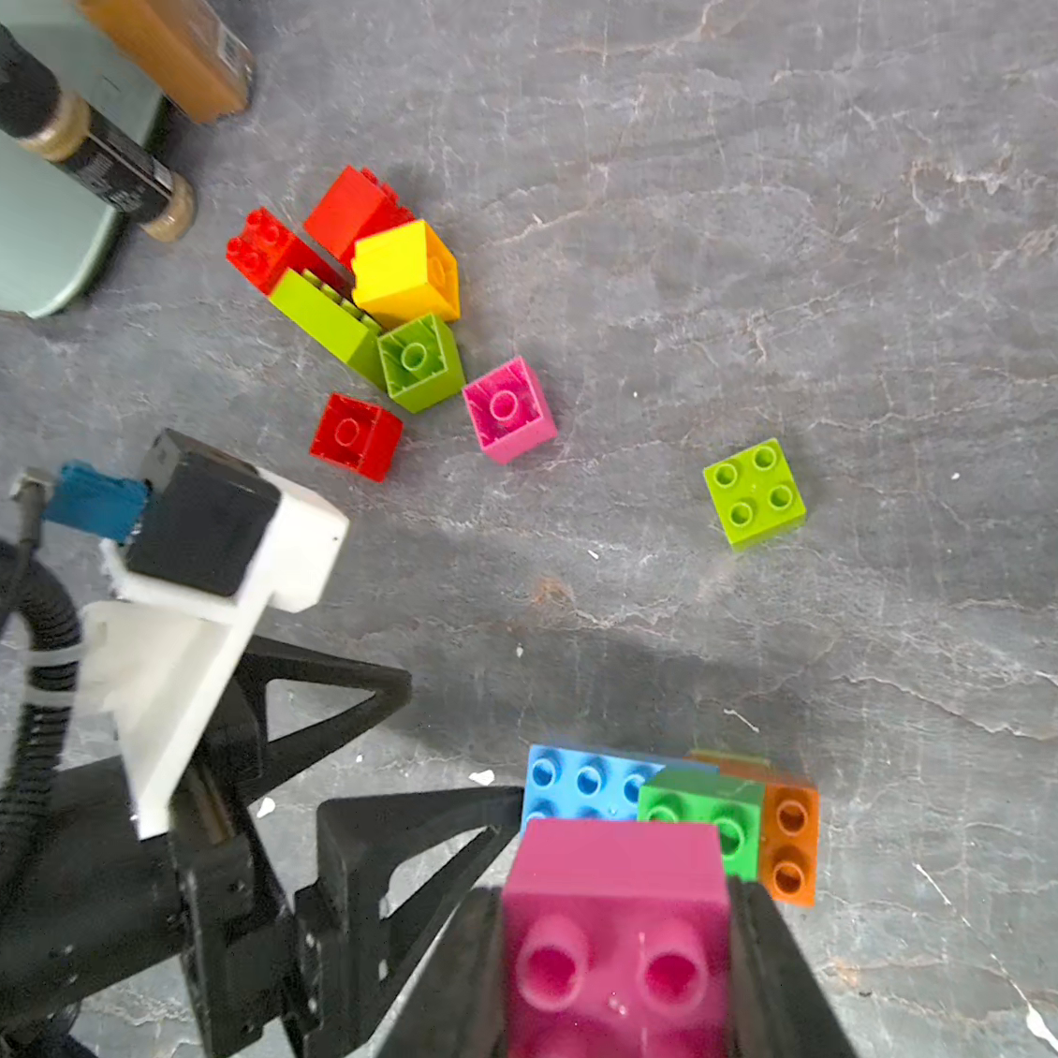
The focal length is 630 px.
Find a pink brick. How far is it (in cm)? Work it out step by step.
Position in the image: (508, 407)
Edge pixels: (488, 374), (529, 449)
Apparent size = √((529 - 488)² + (449 - 374)²) = 85 px
Actual size ≈ 3.9 cm
Depth = focal length × actual size / apparent size = 630 × 3.9 / 85 = 28.9 cm
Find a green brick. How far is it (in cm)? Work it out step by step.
Position in the image: (757, 501)
Edge pixels: (736, 453), (772, 535)
Apparent size = √((772 - 736)² + (535 - 453)²) = 90 px
Actual size ≈ 3.4 cm
Depth = focal length × actual size / apparent size = 630 × 3.4 / 90 = 23.8 cm
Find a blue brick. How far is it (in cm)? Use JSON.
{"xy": [577, 782], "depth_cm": 20.7}
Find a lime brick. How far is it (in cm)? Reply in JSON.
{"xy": [333, 321], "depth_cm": 30.5}
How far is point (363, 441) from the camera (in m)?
0.30
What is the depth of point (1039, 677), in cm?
23.0
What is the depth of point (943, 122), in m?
0.27
